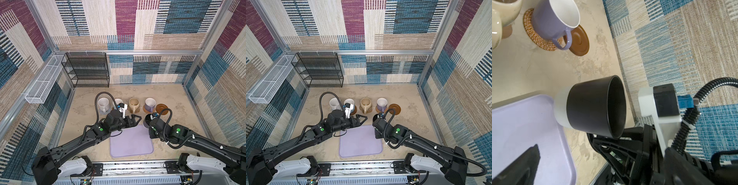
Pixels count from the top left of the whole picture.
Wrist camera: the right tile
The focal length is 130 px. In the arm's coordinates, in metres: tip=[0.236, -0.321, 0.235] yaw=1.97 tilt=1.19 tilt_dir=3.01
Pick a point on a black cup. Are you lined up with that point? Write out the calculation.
Black cup: at (595, 107)
Going straight down, the gripper lands at: (495, 153)
Gap right in the image: about 0.046 m
Gap up in the image: about 0.052 m
Image right, in the arm's axes = (cos(yaw), sin(yaw)) = (cos(1.97), sin(1.97)) = (-0.389, 0.921)
Image up, in the arm's axes = (-sin(yaw), cos(yaw)) = (-0.921, -0.389)
Move = gap right * image right + gap up * image up = 0.046 * (-0.389, 0.921) + 0.052 * (-0.921, -0.389) = (-0.066, 0.022) m
Target = tip + move = (0.236, -0.321) + (-0.066, 0.022) = (0.170, -0.299) m
Length of the move = sqrt((-0.066)^2 + 0.022^2) = 0.070 m
Lined up (within 0.02 m)? 0.070 >= 0.02, so no
